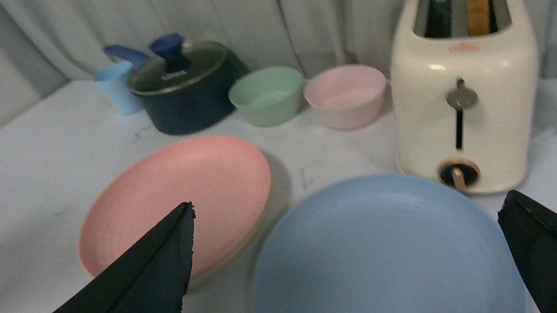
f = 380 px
Operator: What left/right and up/down correction puts the light blue plate at (x=386, y=267) dead ahead of the jaws? Roughly is fine.
Robot: right 68 mm, then down 216 mm
Operator: How much approach distance remains between the fingertips and the light blue plate at (x=386, y=267)? Roughly is fine.
Robot: ~151 mm
